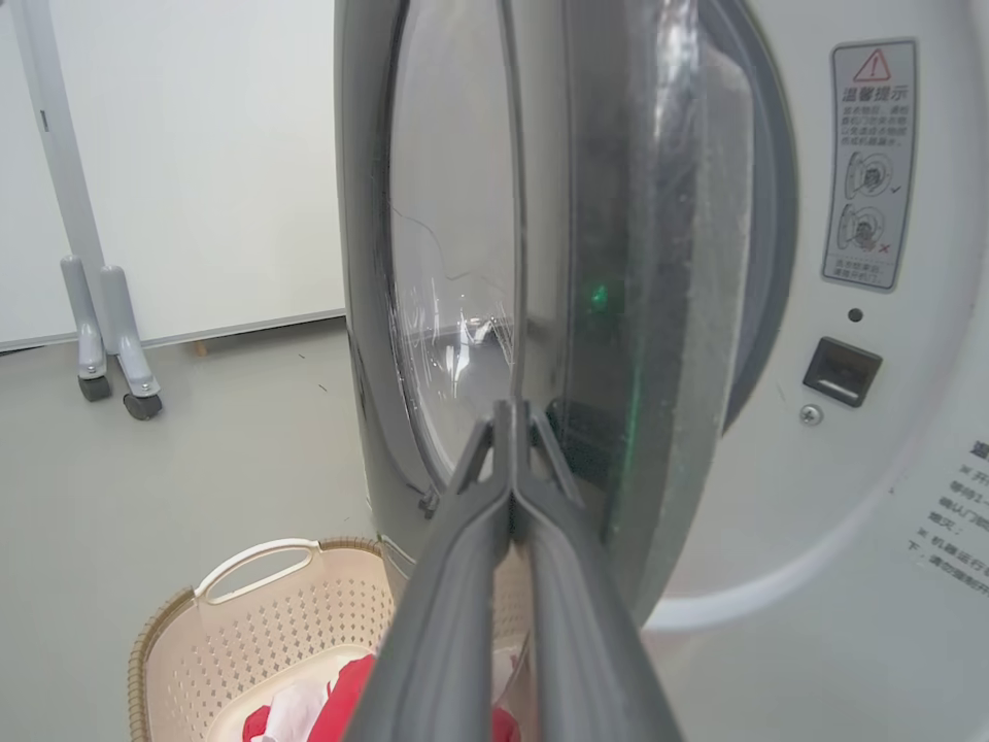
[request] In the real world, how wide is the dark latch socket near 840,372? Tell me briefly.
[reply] Probably around 1.8 centimetres.
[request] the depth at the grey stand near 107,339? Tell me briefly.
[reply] Approximately 94.2 centimetres.
